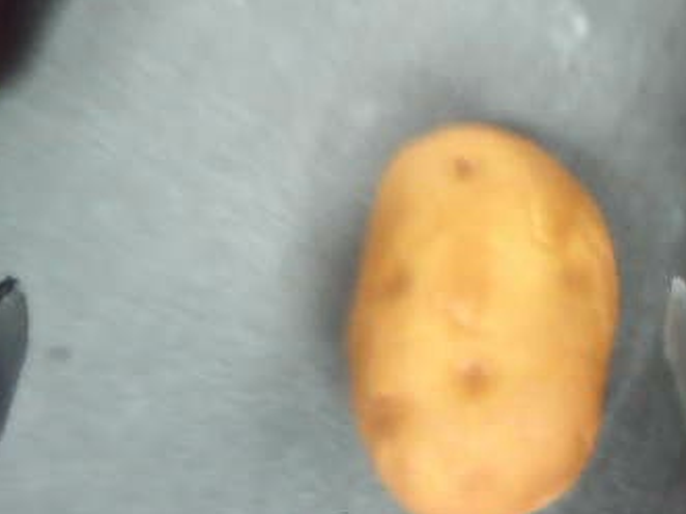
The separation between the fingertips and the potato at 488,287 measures 7 cm.
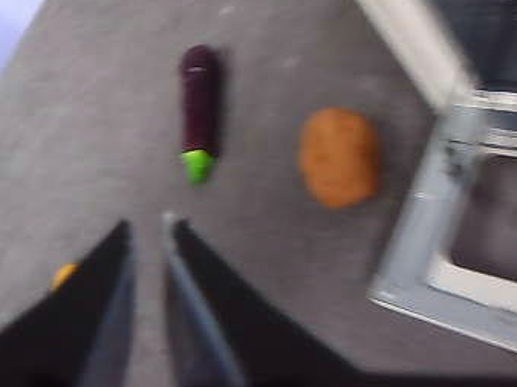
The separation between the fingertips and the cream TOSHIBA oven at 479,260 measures 42 cm.
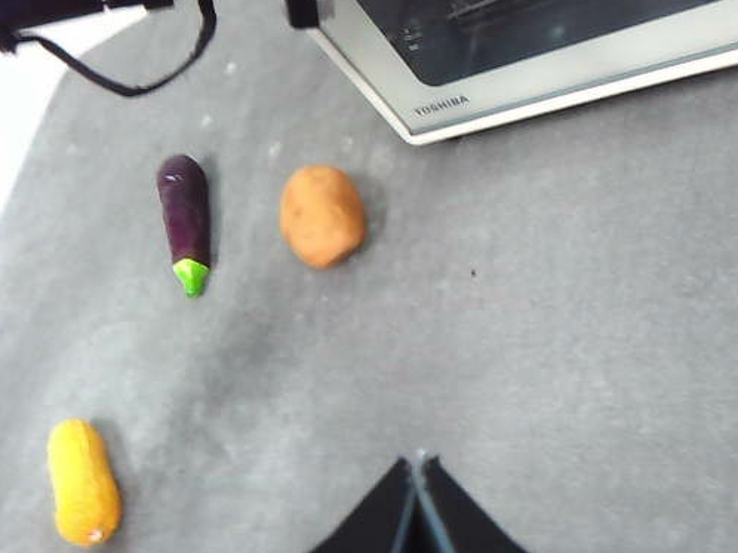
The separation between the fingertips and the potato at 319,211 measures 38 cm.
